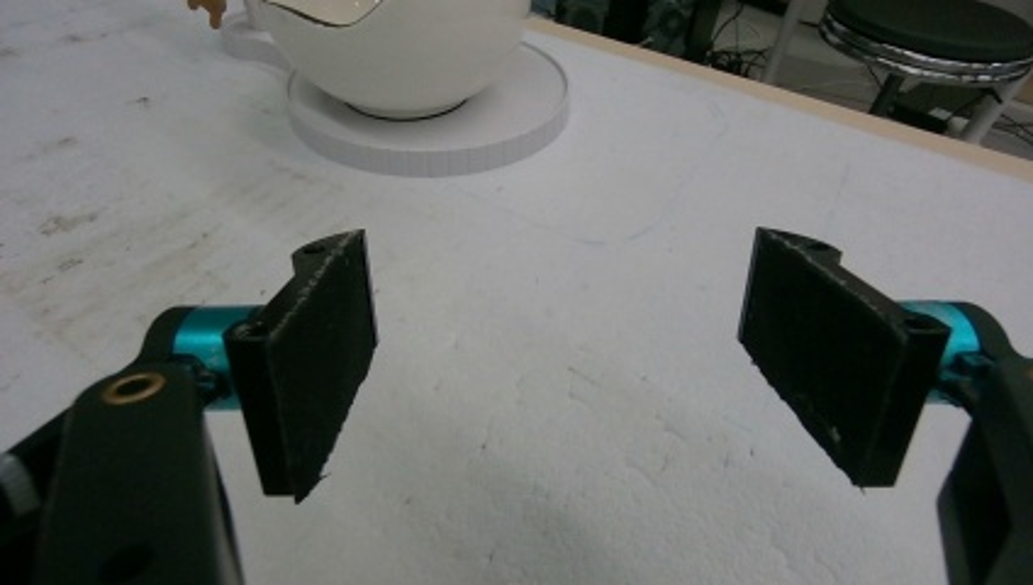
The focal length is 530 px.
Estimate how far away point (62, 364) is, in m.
0.179
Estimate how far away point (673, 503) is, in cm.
15.9
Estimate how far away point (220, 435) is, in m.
0.164
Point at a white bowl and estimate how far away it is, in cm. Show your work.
Pixel: (400, 54)
Edges: (288, 59), (505, 59)
Span in pixels = 505 − 288 = 217 px
Physical span ≈ 10.4 cm
Depth = focal length × physical span ÷ span in pixels = 530 × 10.4 ÷ 217 = 25.4 cm
